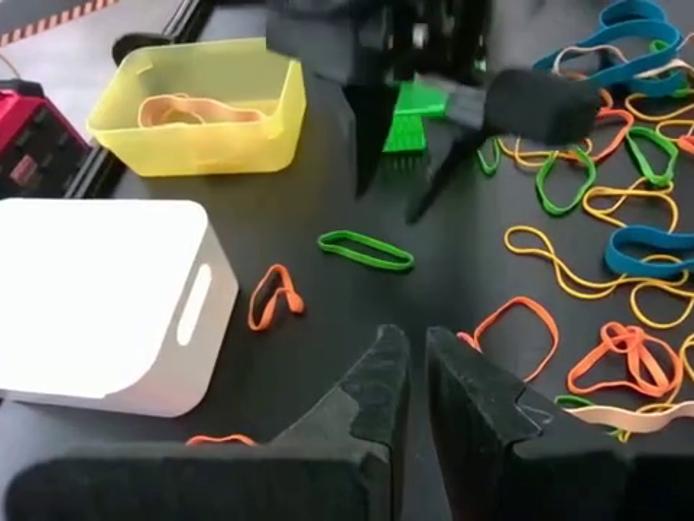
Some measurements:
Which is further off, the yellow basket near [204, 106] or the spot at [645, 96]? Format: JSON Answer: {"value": "yellow basket near [204, 106]"}
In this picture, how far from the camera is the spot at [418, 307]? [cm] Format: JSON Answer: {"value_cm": 35.0}
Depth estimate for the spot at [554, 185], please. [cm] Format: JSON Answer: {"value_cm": 38.8}
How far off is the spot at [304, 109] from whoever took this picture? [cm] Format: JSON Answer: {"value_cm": 49.3}
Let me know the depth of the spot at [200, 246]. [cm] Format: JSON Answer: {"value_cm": 31.8}
